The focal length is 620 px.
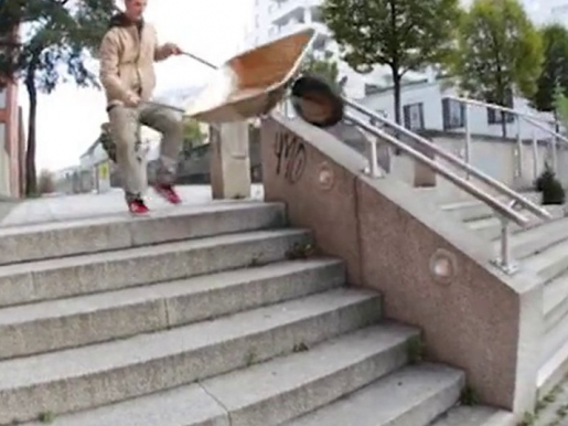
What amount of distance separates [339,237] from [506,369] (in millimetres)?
1417

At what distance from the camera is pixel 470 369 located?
3783 millimetres

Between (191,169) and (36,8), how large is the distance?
7.17 meters

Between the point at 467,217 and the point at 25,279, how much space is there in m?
4.09

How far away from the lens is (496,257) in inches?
151

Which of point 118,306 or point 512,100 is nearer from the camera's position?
point 118,306

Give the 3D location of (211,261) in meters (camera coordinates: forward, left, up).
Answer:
(4.03, 0.47, -0.31)

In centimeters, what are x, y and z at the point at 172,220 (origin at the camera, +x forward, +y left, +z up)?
(427, 77, -5)

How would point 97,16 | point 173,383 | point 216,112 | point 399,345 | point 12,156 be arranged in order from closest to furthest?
point 173,383 → point 399,345 → point 216,112 → point 97,16 → point 12,156

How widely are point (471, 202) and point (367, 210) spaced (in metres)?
2.46

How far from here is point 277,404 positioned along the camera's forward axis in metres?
3.02

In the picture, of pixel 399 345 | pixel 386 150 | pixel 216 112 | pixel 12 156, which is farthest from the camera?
pixel 12 156

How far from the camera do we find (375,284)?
4260 millimetres

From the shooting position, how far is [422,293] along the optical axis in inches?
158

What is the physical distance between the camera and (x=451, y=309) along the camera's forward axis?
3.86m

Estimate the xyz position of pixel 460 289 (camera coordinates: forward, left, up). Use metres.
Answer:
(3.83, -1.06, -0.46)

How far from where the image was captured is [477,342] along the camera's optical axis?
3.76 metres

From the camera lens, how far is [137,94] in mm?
4428

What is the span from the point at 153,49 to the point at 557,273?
4.07 metres

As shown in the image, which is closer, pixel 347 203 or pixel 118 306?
pixel 118 306

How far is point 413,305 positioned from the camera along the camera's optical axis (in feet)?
13.3

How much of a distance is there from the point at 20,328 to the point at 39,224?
161 centimetres

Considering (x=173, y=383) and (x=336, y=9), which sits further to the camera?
(x=336, y=9)
